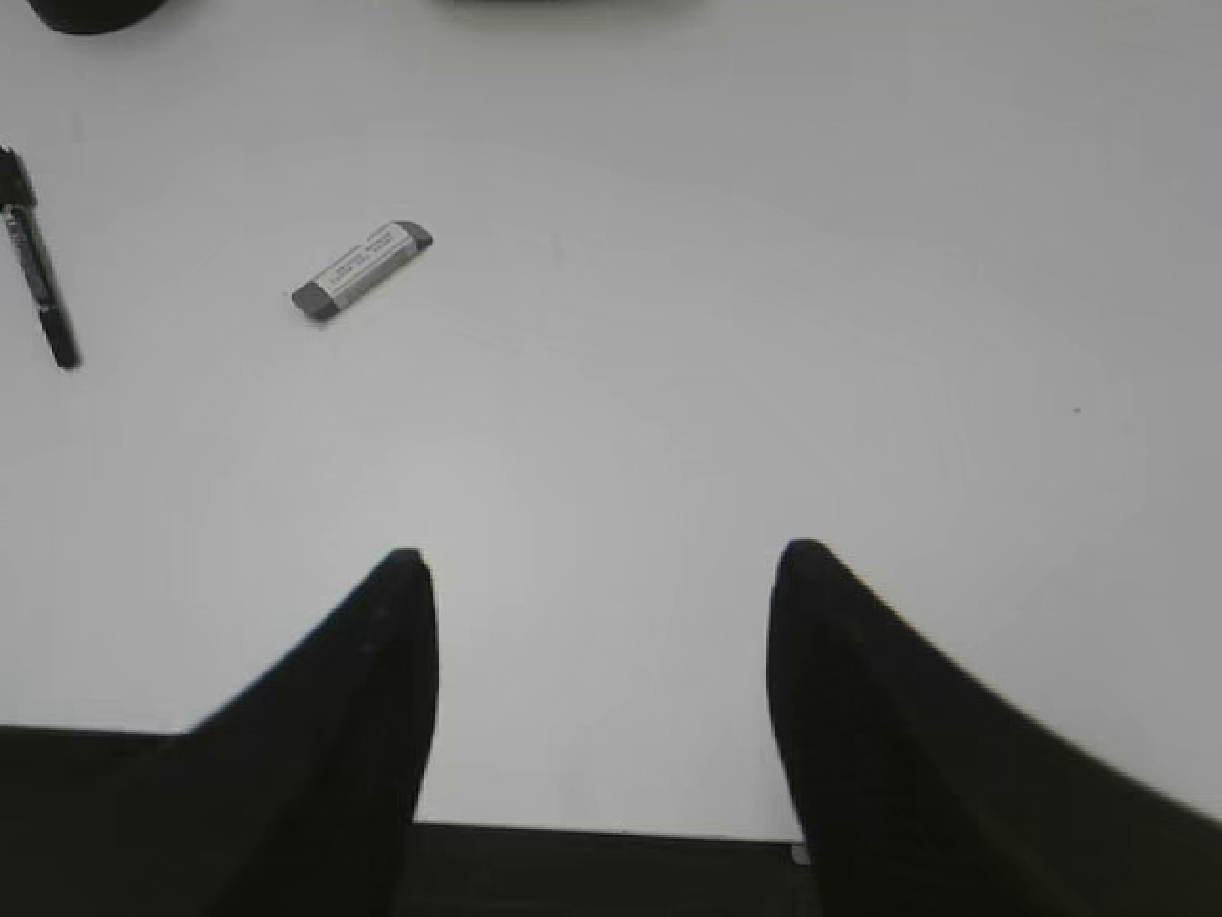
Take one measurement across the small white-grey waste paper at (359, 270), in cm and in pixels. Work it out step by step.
Physical span ≈ 6.2 cm
Edge pixels: (304, 312), (419, 226)
Span in pixels = sqrt((419 - 304)^2 + (312 - 226)^2) = 144 px
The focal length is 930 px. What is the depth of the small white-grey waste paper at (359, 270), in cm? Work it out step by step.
Distance = focal length * physical span / span in pixels = 930 * 6.2 / 144 = 40.0 cm
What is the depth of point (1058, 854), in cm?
6.0
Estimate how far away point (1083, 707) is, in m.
0.31
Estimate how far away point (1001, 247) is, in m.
0.40
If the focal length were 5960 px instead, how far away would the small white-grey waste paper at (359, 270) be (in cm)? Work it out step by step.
Distance = focal length * physical span / span in pixels = 5960 * 6.2 / 144 = 256.6 cm
